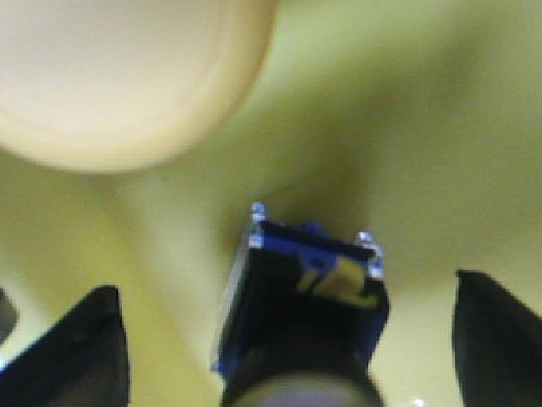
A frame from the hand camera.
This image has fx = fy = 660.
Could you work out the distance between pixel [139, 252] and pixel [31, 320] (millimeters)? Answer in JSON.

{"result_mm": 34}

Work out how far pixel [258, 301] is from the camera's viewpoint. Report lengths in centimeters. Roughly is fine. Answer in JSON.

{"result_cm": 13}

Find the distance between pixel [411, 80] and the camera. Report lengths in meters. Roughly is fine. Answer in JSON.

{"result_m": 0.15}

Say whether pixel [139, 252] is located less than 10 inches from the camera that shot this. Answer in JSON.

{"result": true}

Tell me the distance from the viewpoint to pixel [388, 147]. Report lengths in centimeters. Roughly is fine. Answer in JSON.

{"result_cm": 16}

